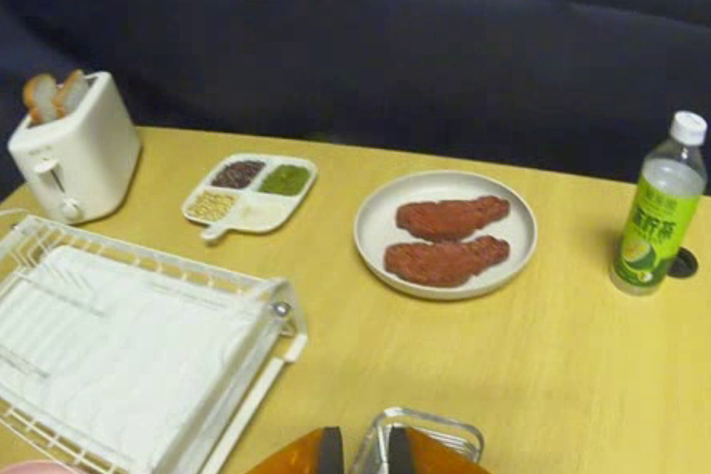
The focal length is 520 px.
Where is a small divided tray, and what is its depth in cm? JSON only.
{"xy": [250, 192], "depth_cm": 66.1}
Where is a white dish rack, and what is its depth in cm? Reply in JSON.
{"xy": [103, 351], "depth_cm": 47.8}
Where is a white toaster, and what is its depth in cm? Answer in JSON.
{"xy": [74, 149], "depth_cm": 58.8}
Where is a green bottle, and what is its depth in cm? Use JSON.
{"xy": [660, 208], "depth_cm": 41.9}
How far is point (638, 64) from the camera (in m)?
0.603
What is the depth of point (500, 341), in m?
0.467
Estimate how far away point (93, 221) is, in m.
0.668
